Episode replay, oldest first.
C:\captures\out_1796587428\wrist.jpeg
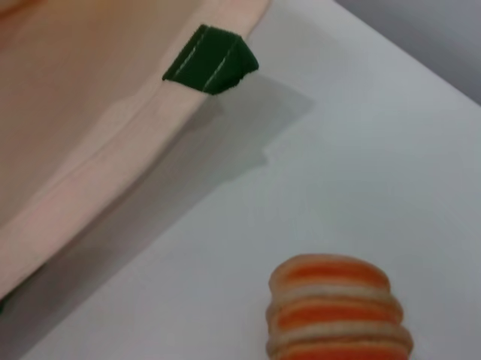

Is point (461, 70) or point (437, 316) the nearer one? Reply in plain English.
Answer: It's point (437, 316).
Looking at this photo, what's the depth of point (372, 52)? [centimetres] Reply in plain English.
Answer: About 37.7 centimeters.
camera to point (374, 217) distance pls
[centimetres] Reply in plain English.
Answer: I'd estimate 29.6 centimeters.
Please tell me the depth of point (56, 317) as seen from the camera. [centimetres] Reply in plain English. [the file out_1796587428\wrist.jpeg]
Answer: It's about 25.4 centimeters away.
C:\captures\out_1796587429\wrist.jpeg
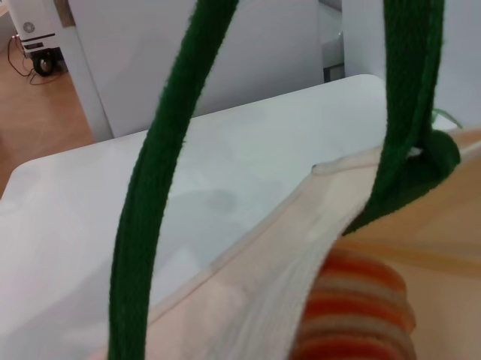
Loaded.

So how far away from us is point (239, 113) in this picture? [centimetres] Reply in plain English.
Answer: I'd estimate 65.9 centimeters.
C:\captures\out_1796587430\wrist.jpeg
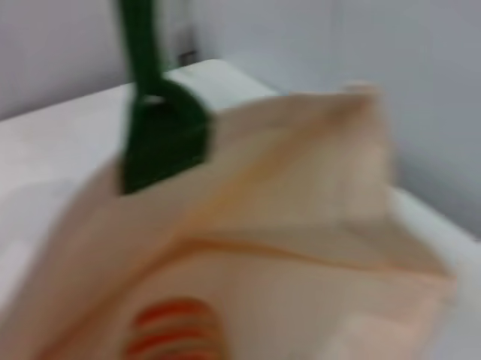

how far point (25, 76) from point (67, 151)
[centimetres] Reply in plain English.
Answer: They're about 15.9 centimeters apart.
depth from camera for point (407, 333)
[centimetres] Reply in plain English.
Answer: 31.3 centimeters from the camera.
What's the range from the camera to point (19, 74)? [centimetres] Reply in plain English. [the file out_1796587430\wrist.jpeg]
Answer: Roughly 61.8 centimeters.
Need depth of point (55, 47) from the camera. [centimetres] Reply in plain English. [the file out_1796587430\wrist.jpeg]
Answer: 62.8 centimeters, roughly.
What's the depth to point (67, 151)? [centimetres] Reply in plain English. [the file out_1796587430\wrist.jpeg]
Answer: The camera is 54.2 centimeters from point (67, 151).
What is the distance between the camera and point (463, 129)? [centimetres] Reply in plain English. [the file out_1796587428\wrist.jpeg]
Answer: The depth is 33.7 centimeters.
